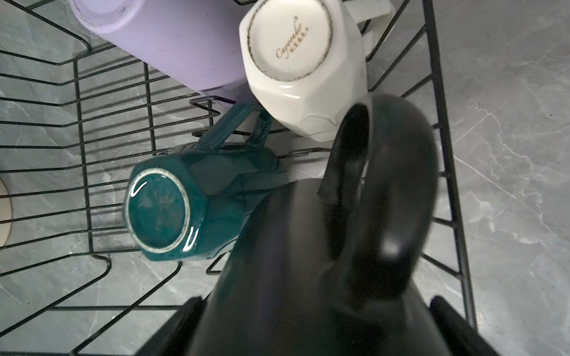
Locate a white mug and estimate the distance from the camera (cm).

299,57, 13.2 centimetres

At which pixel can you see the dark-green mug, and how far away, in cm?

166,214, 16.2 centimetres

For this image, is the camera closer to the spot at 524,281 or not, when compared with the spot at 350,76? (Y/N)

N.

